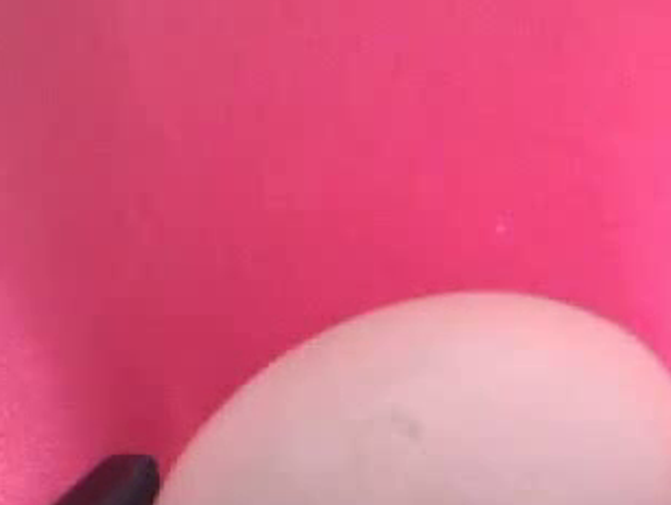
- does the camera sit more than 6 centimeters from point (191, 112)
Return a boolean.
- True
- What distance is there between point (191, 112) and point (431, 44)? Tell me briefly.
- About 3.0 centimeters, straight-line.
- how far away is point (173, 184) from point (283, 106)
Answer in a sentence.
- I get 1.6 centimeters.
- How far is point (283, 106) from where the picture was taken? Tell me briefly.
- Estimated at 13.0 centimeters.
